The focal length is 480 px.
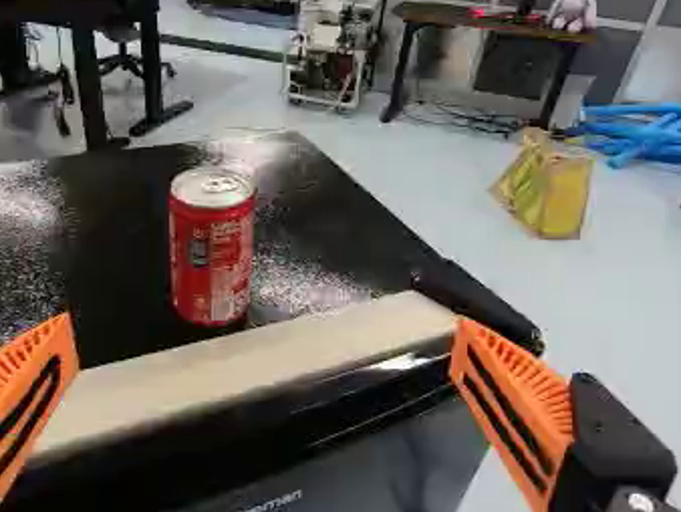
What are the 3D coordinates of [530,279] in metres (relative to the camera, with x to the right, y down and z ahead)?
(0.686, 0.081, 1.923)

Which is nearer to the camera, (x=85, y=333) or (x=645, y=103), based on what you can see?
(x=85, y=333)

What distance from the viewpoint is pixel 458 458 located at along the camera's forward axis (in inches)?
17.36

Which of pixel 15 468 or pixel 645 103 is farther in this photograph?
pixel 645 103

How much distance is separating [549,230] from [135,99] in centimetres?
241.0

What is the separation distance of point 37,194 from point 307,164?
308 mm

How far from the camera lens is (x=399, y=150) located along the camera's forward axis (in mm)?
2766

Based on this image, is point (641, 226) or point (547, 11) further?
point (547, 11)

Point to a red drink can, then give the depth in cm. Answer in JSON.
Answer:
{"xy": [212, 248], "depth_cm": 30.2}

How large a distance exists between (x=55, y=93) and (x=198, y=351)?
3.19m

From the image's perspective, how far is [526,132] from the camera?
8.199ft

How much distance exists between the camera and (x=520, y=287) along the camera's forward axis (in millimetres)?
1871

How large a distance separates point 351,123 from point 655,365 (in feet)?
6.47

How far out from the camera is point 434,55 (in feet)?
10.87

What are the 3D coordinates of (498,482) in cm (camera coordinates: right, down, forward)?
(35.7, 52.5, 122.4)

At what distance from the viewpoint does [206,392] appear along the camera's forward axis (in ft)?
0.99

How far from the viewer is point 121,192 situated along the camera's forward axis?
0.48 meters

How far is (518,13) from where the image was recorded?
10.047 ft
